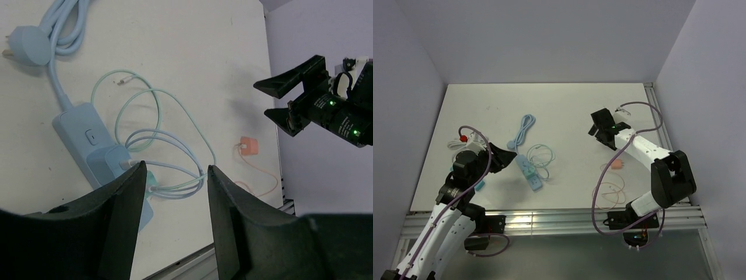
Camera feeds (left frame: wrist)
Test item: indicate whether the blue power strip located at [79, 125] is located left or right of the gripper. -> left
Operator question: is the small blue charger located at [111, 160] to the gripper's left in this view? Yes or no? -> yes
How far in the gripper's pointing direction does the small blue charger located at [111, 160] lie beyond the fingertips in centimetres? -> 4.9 centimeters
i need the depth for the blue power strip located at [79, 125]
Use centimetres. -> 25.1 centimeters
